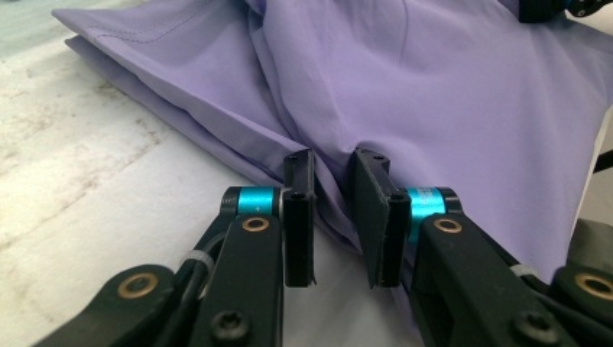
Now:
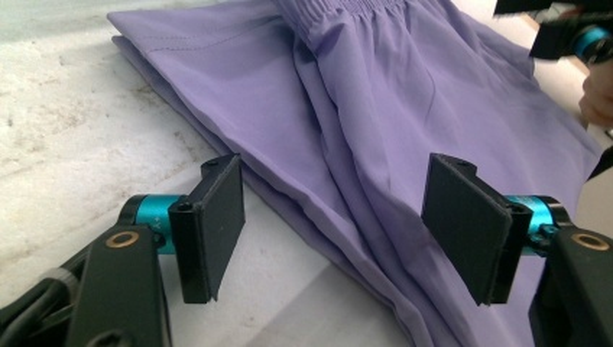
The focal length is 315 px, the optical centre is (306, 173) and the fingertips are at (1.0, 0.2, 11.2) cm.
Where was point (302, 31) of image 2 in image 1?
out of view
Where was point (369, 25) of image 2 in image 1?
out of view
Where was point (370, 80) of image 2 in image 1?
[321, 34]
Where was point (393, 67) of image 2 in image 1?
[358, 11]
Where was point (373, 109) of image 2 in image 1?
[317, 66]
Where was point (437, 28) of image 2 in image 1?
out of view
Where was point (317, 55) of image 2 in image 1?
[262, 18]
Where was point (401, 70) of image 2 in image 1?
[367, 13]
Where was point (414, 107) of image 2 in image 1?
[387, 52]
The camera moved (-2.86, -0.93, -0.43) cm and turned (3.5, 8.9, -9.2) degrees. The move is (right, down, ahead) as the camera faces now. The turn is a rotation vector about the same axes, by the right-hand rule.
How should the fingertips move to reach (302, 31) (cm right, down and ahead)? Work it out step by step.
Match in image 1: out of view, so can't triangulate
Estimated depth ≈ 12.3 cm
Right of the camera = (x - centre x) · depth / focal length = (302 - 306) · 12.3 / 315 = -0.2 cm
Down from the camera = (y - centre y) · depth / focal length = (31 - 173) · 12.3 / 315 = -5.5 cm
From the fingertips = (right, down, depth) - fingertips = (-0.2, -5.5, 12.3) - (1.0, 0.2, 11.2) = (-1.2, -5.7, 1.1) cm
Between the fingers? no
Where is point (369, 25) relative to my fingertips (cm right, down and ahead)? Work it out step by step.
Match in image 1: out of view, so can't triangulate
Estimated depth ≈ 15.1 cm
Right of the camera = (x - centre x) · depth / focal length = (369 - 306) · 15.1 / 315 = 3.0 cm
Down from the camera = (y - centre y) · depth / focal length = (25 - 173) · 15.1 / 315 = -7.1 cm
From the fingertips = (right, down, depth) - fingertips = (3.0, -7.1, 15.1) - (1.0, 0.2, 11.2) = (2.0, -7.3, 3.9) cm
Between the fingers? no
